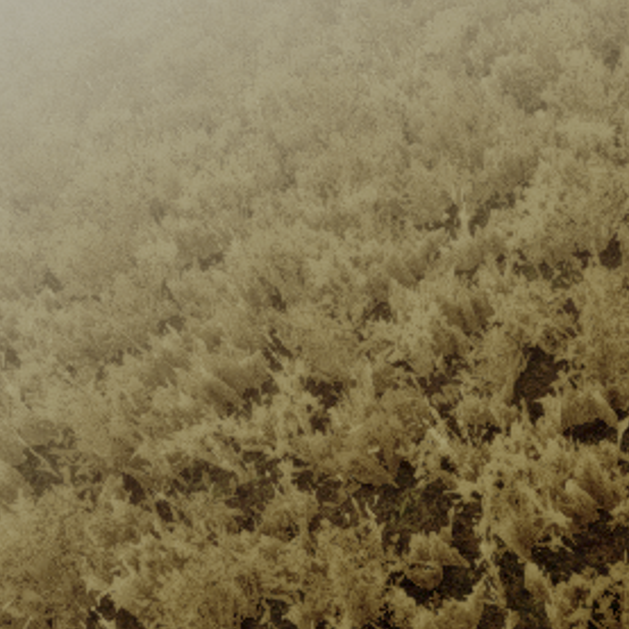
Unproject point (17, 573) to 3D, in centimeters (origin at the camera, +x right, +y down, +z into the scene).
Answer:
(-140, 123, 371)

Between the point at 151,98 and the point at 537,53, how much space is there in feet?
18.0

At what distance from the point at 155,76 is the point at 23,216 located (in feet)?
9.61

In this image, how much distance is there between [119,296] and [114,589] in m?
2.41

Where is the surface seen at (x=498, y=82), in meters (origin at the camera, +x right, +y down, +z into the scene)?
(1.73, -2.16, 6.52)

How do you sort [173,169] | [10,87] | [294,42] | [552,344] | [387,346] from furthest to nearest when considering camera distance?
[10,87], [294,42], [173,169], [387,346], [552,344]

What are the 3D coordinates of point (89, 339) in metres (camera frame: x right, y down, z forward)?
(-1.70, 0.18, 5.85)

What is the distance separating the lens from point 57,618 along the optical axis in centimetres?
376

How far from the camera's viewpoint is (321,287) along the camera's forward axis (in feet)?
15.9

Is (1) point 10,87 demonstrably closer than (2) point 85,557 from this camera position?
No

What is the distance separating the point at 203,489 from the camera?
447 cm

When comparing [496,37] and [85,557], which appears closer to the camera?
[85,557]

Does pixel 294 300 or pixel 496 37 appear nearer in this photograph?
pixel 294 300

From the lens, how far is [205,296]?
5491 mm

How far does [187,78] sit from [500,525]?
8.15 metres

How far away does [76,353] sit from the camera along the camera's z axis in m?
5.78

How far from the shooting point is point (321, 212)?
5.81 meters

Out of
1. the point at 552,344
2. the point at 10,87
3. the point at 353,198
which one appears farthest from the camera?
the point at 10,87

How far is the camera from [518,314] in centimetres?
402

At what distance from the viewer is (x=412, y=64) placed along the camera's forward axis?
23.3 feet

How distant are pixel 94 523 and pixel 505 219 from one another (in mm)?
3224

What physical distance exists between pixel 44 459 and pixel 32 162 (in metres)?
4.20

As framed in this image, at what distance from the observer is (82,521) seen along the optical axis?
13.3 feet
